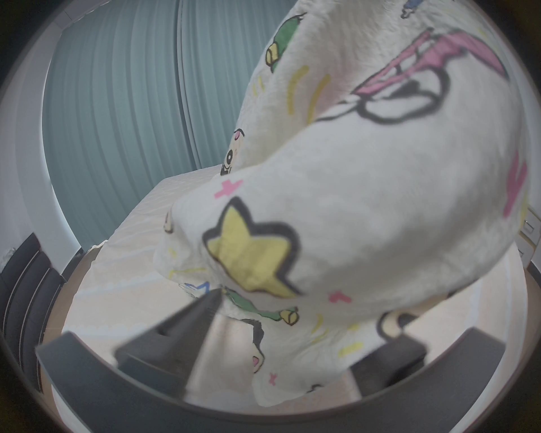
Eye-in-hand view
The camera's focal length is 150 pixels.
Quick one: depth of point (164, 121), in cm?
91.0 centimetres.

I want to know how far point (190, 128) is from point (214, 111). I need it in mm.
265 millimetres.

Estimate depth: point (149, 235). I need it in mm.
247 millimetres.

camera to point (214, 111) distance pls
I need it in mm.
1064 millimetres.

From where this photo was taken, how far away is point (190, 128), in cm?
102.8 centimetres.

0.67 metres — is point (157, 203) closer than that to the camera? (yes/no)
Yes.

